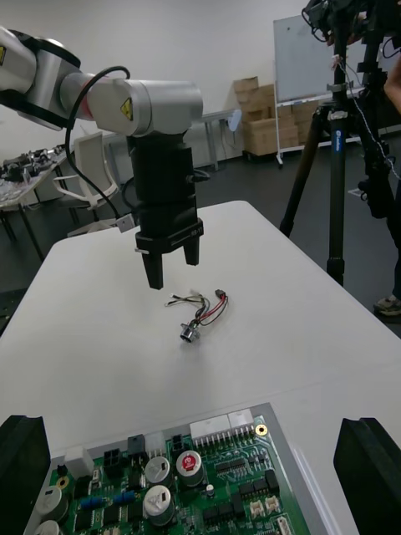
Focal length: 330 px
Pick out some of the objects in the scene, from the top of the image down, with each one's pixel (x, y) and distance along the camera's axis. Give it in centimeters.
- whiteboard: [303, 63], 406.4 cm
- cardboard box: [250, 84], 477.3 cm
- black tripod: [342, 116], 92.8 cm
- cardboard box: [261, 142], 485.6 cm
- white office chair: [89, 154], 289.3 cm
- wire harness connector: [205, 316], 63.1 cm
- green circuit board: [230, 463], 24.0 cm

